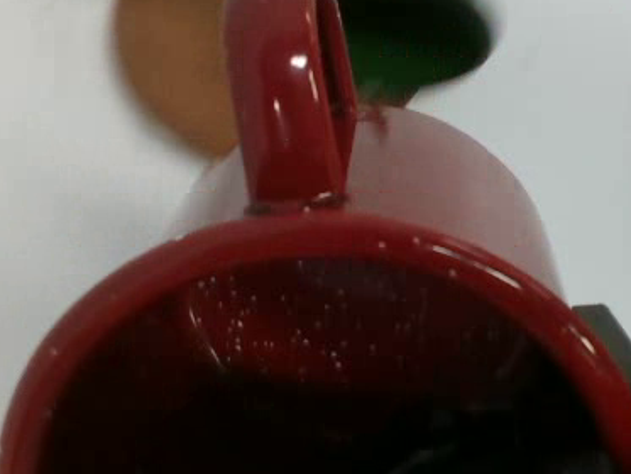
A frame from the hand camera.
### Figure out whether the spot at pixel (320, 195) or the red mug at (373, 349) is nearer the camera.
Options: the spot at pixel (320, 195) | the red mug at (373, 349)
the spot at pixel (320, 195)

### Depth comparison between the spot at pixel (601, 0) and the spot at pixel (472, 466): which is farther?
Options: the spot at pixel (601, 0) | the spot at pixel (472, 466)
the spot at pixel (601, 0)

### Need to know if the spot at pixel (132, 454) is further from the camera than the spot at pixel (10, 202).
Options: No | Yes
No

### What's the camera's distance to the spot at pixel (115, 256)?
Options: 327 mm | 725 mm | 487 mm | 219 mm
487 mm

### If you measured straight from the red mug at (373, 349) to the spot at pixel (115, 256) with a ruler, what would you get?
Options: 306 mm | 189 mm | 117 mm
306 mm

### What's the distance between the spot at pixel (132, 454) and the spot at pixel (472, 466)?
Options: 68 mm | 45 mm
68 mm

